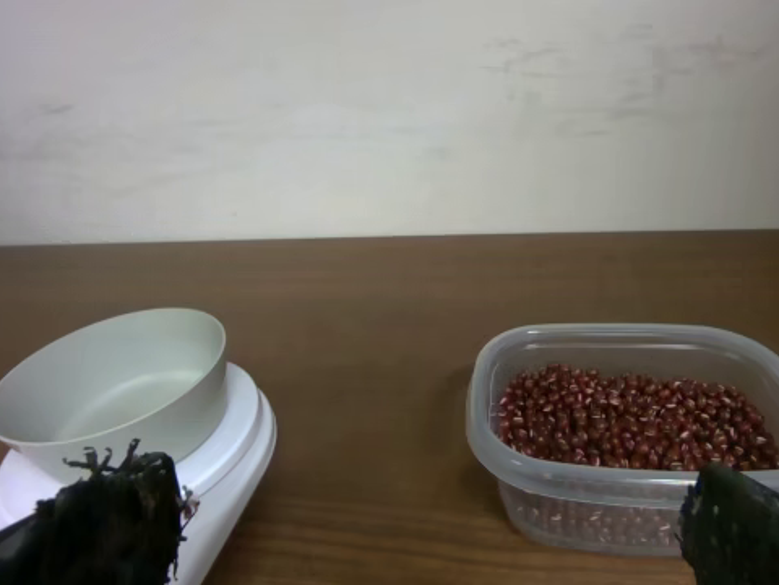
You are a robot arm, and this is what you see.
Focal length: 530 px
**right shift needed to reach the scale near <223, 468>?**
no

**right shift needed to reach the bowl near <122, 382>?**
no

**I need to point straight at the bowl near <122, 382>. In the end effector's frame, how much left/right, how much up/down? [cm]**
left 20.6 centimetres; down 12.3 centimetres

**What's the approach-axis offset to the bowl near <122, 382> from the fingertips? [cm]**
20.9 centimetres

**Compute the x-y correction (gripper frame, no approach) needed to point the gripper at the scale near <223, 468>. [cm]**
left 12.0 centimetres; down 13.7 centimetres

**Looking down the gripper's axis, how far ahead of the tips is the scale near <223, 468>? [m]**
0.148 metres

